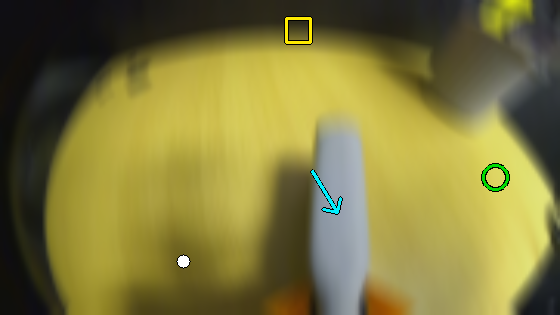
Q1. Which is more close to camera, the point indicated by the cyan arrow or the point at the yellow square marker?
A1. It looks like the point indicated by the cyan arrow is nearer.

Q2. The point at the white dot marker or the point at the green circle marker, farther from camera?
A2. The more distant is the point at the green circle marker.

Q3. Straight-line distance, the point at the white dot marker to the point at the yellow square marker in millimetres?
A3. Best guess: 477 mm.

